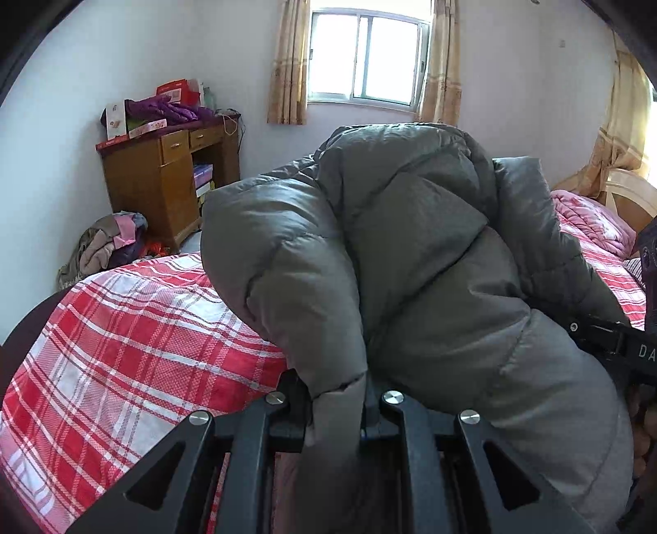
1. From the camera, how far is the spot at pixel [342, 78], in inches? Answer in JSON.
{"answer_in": 64.4}
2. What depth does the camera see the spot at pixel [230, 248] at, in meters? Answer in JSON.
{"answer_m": 0.112}
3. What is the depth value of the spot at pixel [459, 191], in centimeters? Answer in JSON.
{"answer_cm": 14.7}
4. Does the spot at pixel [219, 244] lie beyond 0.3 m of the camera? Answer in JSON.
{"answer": false}
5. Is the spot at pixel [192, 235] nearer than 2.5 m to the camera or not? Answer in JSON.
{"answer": true}
